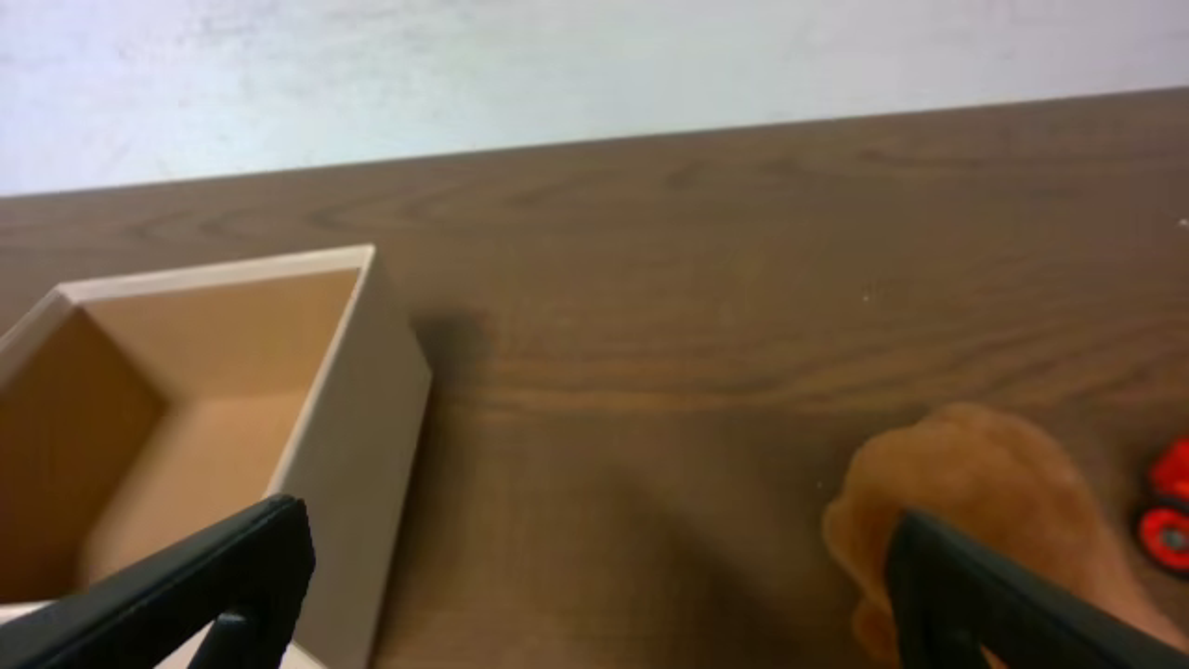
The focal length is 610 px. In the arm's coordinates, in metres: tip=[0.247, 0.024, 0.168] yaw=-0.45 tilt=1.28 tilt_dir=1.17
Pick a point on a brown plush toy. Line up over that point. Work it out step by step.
Brown plush toy: pixel (972, 465)
Going straight down, the gripper lands: below the image
Offset right in the image ~ 0.114 m
Offset up in the image ~ 0.076 m
Image right, in the arm's axes = (cos(yaw), sin(yaw)) = (cos(-0.45), sin(-0.45)) = (0.900, -0.435)
Image up, in the arm's axes = (-sin(yaw), cos(yaw)) = (0.435, 0.900)
Move = offset right * image right + offset up * image up = 0.114 * (0.900, -0.435) + 0.076 * (0.435, 0.900) = (0.136, 0.019) m
Goal = tip + move = (0.247, 0.024) + (0.136, 0.019) = (0.383, 0.043) m
Length of the move = sqrt(0.136**2 + 0.019**2) = 0.137 m
Lined up before moving (within 0.02 m)? 0.137 >= 0.02, so no
